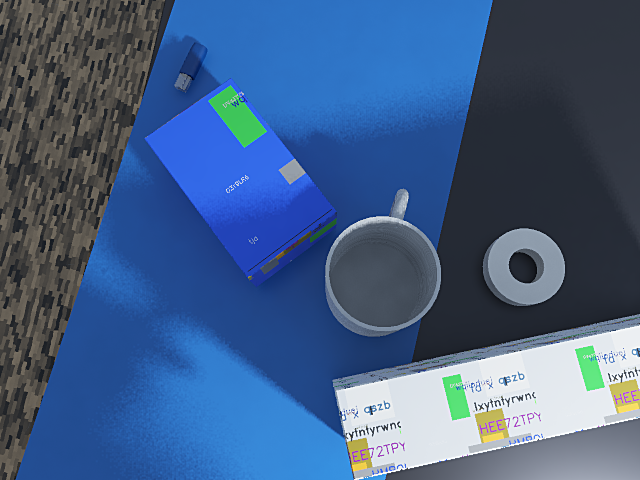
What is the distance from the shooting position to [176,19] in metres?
0.628

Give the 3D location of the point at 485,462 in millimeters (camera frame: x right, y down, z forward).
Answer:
(146, 196, 542)

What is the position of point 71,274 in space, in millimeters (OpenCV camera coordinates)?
(-567, 79, 1403)

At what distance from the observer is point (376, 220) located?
18.86 inches

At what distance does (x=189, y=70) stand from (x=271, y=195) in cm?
17.3

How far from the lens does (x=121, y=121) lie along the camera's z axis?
4.834ft

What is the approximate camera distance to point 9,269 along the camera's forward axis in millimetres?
1407

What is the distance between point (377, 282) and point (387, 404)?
0.214 metres

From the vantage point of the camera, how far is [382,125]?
23.76 inches

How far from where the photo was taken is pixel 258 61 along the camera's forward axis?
618 millimetres

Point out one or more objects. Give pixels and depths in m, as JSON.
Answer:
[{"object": "plug", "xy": [191, 66], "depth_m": 0.604}, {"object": "box", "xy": [243, 181], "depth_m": 0.528}]

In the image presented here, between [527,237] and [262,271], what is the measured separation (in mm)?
243

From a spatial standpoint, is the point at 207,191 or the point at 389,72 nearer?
the point at 207,191

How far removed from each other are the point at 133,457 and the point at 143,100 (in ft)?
1.110

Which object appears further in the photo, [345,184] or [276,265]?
[345,184]

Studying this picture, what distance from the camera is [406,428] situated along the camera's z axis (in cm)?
36.1

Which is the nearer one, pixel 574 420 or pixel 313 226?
pixel 574 420

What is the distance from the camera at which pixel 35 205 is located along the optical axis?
1.436m
